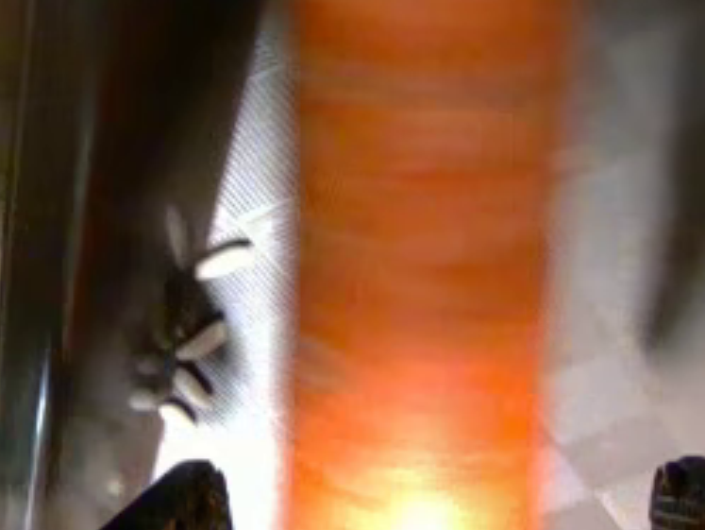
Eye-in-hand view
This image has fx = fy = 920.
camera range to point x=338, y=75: 6.8 centimeters
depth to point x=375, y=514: 8.4 centimeters
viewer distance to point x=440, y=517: 8.3 centimeters
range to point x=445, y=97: 6.7 centimeters
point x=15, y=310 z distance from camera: 9.7 centimeters
